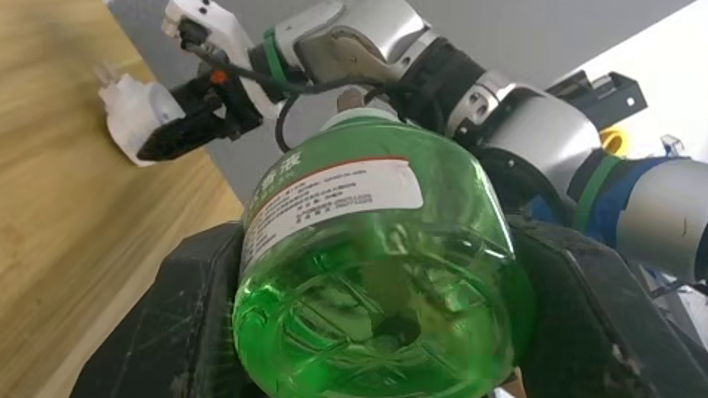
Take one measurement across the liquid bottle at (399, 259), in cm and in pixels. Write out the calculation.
True span ≈ 3.9 cm
Edge pixels: (234, 321), (504, 220)
Span in pixels = √((504 - 234)² + (321 - 220)²) = 288 px
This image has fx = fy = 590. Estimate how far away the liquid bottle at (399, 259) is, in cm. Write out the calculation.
Depth = focal length · true span / span in pixels = 590 · 3.9 / 288 = 8.0 cm
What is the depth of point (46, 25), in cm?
45.0
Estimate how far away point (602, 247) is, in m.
0.077
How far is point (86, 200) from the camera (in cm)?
39.8
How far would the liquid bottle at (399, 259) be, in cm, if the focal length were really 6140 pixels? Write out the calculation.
Depth = focal length · true span / span in pixels = 6140 · 3.9 / 288 = 83.1 cm
